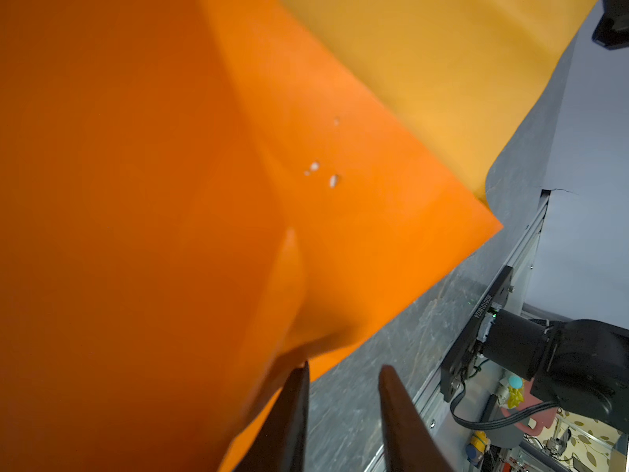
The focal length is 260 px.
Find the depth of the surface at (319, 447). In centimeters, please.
Estimated at 15.0 centimeters.
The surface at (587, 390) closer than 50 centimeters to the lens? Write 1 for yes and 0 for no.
1
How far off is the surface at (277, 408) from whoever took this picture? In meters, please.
Estimated at 0.074 meters.
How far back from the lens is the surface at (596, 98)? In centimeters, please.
Looks like 35.2 centimeters.
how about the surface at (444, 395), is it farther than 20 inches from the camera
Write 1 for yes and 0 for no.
0
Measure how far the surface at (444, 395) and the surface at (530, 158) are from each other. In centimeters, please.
28.3 centimeters or so.
